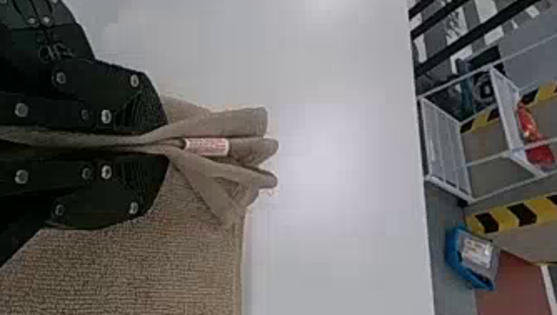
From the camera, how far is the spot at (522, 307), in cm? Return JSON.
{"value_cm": 212.2}
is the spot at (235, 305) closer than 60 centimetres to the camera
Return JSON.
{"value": true}
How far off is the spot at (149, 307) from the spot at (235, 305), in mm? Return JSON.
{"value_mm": 62}
